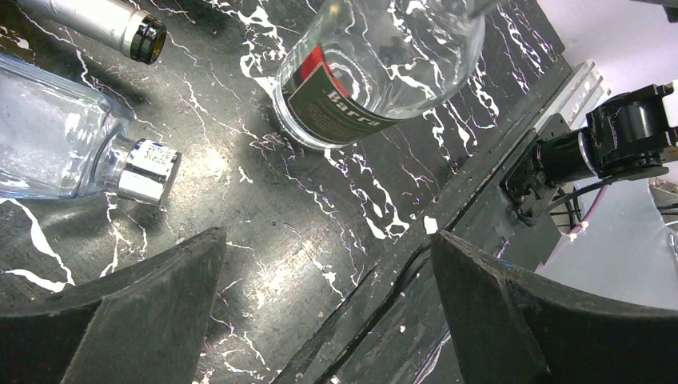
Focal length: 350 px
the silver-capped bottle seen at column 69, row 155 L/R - Left.
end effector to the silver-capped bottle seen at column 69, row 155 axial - 2.9 centimetres.
